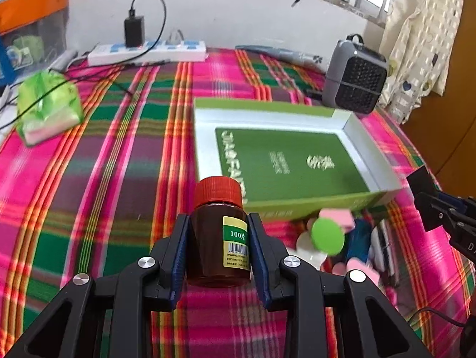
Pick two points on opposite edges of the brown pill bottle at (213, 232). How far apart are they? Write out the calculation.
Physical size ≈ 2.8 cm
Endpoints: (188, 232), (247, 232)
Size in pixels = 247 − 188 = 59 px
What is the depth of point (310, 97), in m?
0.368
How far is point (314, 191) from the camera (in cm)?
22.0
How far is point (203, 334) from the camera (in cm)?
12.2
